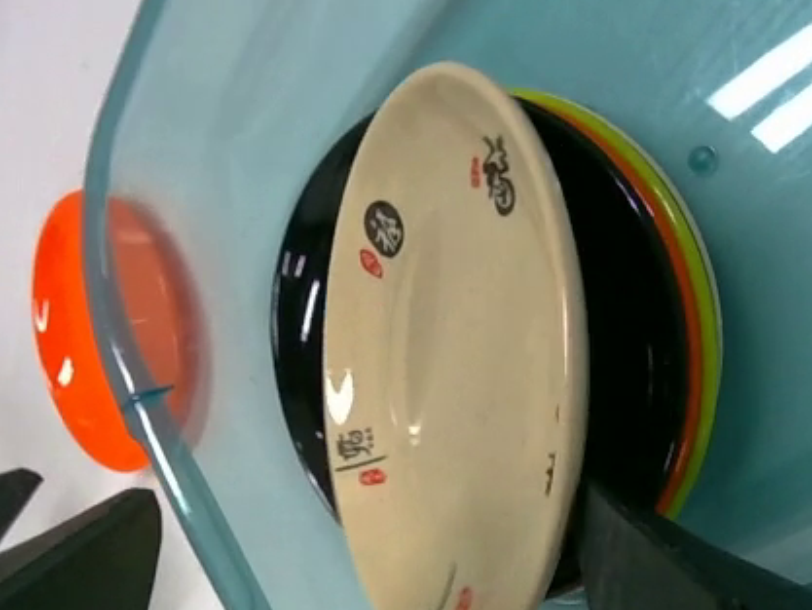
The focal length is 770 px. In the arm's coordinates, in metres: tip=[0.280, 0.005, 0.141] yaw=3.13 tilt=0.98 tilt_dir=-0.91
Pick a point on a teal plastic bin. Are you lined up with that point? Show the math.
Teal plastic bin: pixel (811, 78)
Going straight down, the gripper lands at: (470, 468)
Offset right in the image ≈ 0.044 m
Offset up in the image ≈ 0.089 m
Image right, in the arm's axes = (cos(yaw), sin(yaw)) = (cos(3.13), sin(3.13)) = (-1.000, 0.012)
Image up, in the arm's axes = (-sin(yaw), cos(yaw)) = (-0.012, -1.000)
Move = offset right * image right + offset up * image up = 0.044 * (-1.000, 0.012) + 0.089 * (-0.012, -1.000) = (-0.045, -0.088) m
Target = tip + move = (0.280, 0.005) + (-0.045, -0.088) = (0.235, -0.083) m
Length of the move = sqrt((-0.045)^2 + (-0.088)^2) = 0.099 m
Lined up (within 0.02 m)? 0.099 >= 0.02, so no
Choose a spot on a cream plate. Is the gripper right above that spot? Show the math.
Cream plate: pixel (456, 342)
Going straight down, the gripper lands at: (470, 468)
Offset right in the image ≈ -0.006 m
Offset up in the image ≈ 0.027 m
Image right, in the arm's axes = (cos(yaw), sin(yaw)) = (cos(3.13), sin(3.13)) = (-1.000, 0.012)
Image up, in the arm's axes = (-sin(yaw), cos(yaw)) = (-0.012, -1.000)
Move = offset right * image right + offset up * image up = -0.006 * (-1.000, 0.012) + 0.027 * (-0.012, -1.000) = (0.006, -0.027) m
Target = tip + move = (0.280, 0.005) + (0.006, -0.027) = (0.286, -0.022) m
Length of the move = sqrt(0.006^2 + (-0.027)^2) = 0.028 m
Lined up (within 0.02 m)? 0.028 >= 0.02, so no
